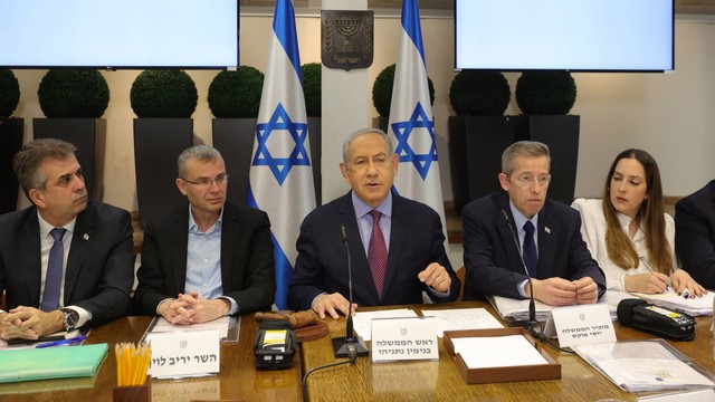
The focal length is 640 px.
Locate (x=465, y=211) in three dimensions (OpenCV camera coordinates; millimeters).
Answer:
(453, 45, 2678)

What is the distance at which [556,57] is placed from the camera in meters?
4.02

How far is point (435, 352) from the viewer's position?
1696 mm

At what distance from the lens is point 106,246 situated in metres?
2.44

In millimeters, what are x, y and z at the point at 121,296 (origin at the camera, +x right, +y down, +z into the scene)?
(-831, 336, 2242)

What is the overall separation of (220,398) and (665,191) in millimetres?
4469

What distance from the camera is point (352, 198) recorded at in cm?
264

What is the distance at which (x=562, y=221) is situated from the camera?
2.62 metres

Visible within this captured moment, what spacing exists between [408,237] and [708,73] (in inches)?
142

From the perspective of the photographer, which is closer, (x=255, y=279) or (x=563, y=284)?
(x=563, y=284)

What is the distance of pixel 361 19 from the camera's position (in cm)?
337

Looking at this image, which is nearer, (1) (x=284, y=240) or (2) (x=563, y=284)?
(2) (x=563, y=284)

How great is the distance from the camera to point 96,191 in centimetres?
418

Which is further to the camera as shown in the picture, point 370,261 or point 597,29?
point 597,29

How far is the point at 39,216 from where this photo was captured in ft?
8.02

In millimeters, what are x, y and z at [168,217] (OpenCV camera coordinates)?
(-800, 68, 2693)

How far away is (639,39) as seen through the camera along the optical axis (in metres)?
4.11

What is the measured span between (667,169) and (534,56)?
1.75m

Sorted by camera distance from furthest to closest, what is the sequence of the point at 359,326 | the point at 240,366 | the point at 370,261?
1. the point at 370,261
2. the point at 359,326
3. the point at 240,366

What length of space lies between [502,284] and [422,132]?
1.55 metres

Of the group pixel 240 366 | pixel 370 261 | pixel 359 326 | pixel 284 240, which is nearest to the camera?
pixel 240 366

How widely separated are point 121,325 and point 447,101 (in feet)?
10.2

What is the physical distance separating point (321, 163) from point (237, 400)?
8.07ft
